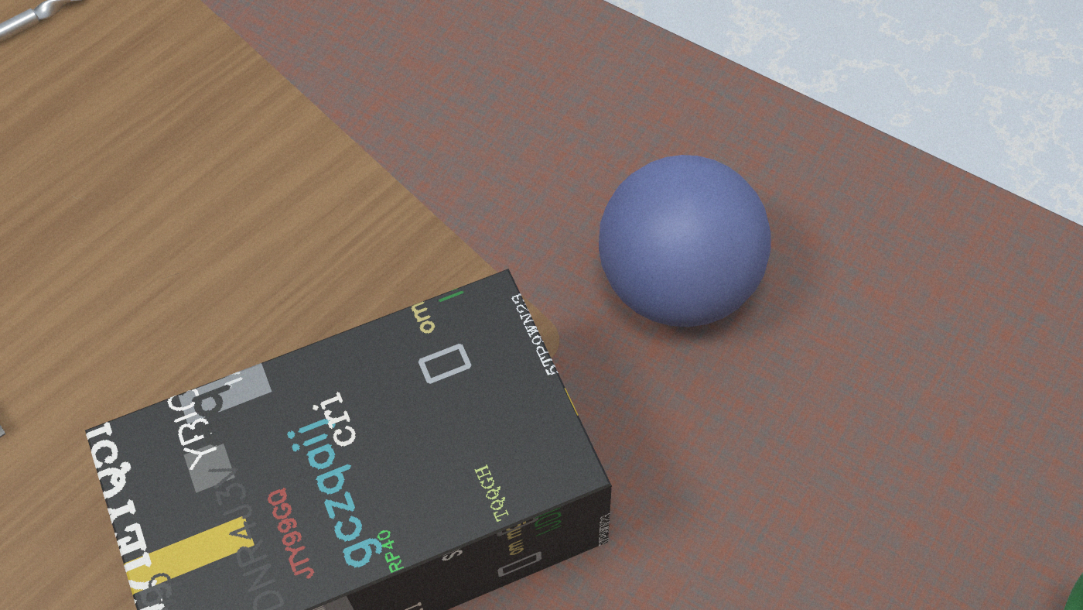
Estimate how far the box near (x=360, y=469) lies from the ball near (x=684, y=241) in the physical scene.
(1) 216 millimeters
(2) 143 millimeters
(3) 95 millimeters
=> (2) 143 millimeters
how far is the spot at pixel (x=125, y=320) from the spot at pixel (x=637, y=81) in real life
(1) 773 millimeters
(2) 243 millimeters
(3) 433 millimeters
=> (2) 243 millimeters
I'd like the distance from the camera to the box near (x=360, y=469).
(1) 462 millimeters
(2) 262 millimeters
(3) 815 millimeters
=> (1) 462 millimeters
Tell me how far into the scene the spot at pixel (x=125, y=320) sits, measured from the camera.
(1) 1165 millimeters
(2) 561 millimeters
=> (2) 561 millimeters
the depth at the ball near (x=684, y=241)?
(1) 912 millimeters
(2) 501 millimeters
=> (2) 501 millimeters
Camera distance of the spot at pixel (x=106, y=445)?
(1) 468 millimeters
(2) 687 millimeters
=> (1) 468 millimeters
